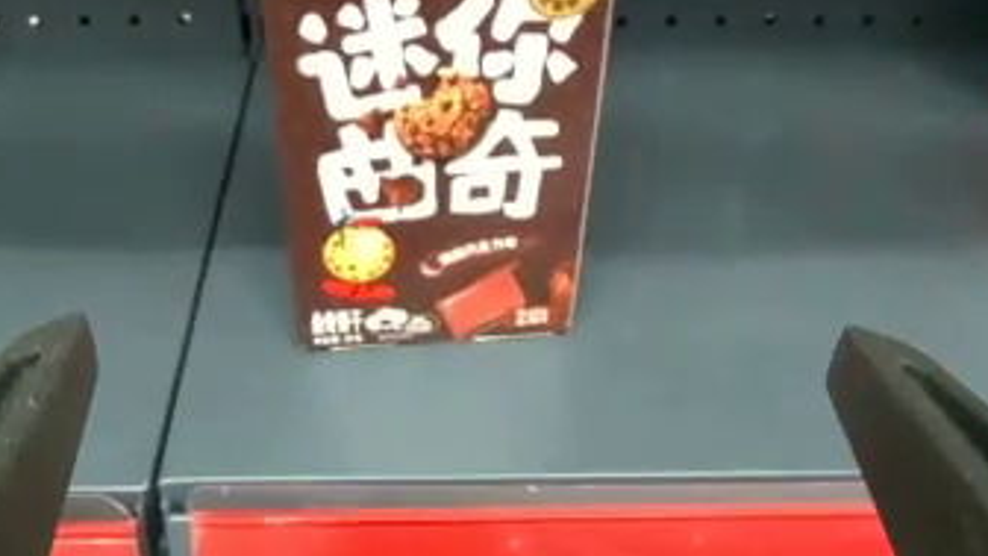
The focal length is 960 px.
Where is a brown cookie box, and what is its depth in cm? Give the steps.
Location: (430, 101)
Edge pixels: (277, 100), (598, 100)
Span in pixels = 598 - 277 = 321 px
Actual span ≈ 8.5 cm
Depth = focal length · actual span / span in pixels = 960 · 8.5 / 321 = 25.4 cm
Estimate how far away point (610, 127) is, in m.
0.408
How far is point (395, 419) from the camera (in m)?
0.284
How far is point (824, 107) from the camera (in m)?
0.419
